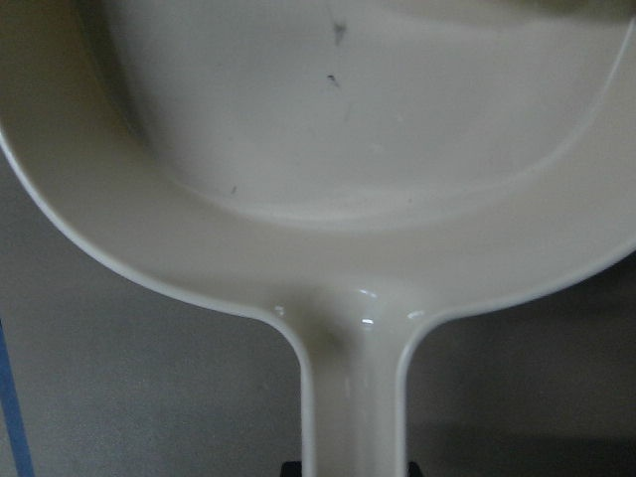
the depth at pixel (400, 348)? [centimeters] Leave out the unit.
15.0
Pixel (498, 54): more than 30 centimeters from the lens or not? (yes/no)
no
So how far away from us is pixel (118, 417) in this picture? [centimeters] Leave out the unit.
23.4
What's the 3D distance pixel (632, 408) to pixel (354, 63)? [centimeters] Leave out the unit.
19.5
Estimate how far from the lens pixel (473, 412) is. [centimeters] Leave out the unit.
21.5
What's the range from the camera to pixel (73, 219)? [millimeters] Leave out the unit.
150
